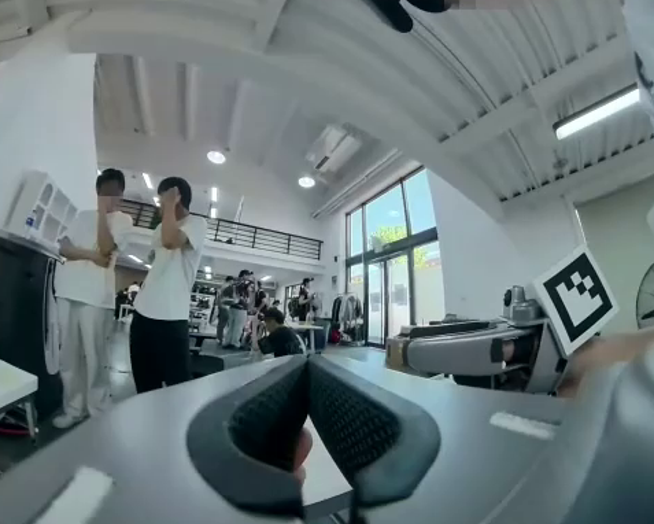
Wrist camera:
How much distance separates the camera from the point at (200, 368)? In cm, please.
127.2 centimetres.
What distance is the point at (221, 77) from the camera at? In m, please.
3.543 metres.
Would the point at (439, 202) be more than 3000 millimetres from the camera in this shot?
Yep.
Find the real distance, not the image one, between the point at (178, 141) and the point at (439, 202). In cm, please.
786.8 centimetres.
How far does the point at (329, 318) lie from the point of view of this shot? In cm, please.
633.1 centimetres.
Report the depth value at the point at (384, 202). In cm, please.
580.3 centimetres.
